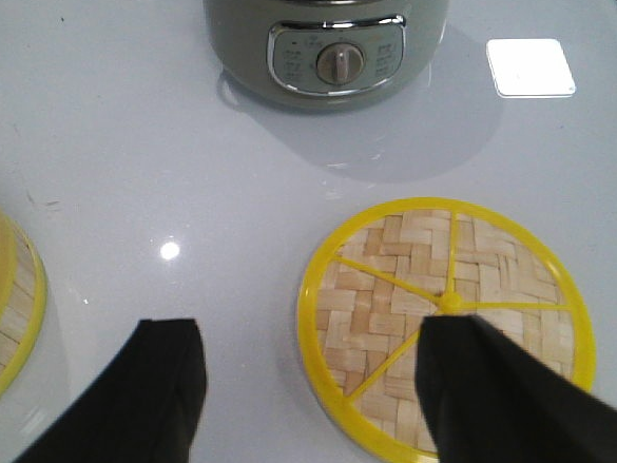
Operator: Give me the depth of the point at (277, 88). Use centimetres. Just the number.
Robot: 48.5
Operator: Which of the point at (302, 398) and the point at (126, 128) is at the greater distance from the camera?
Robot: point at (126, 128)
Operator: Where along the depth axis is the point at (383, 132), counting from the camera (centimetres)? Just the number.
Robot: 52.2
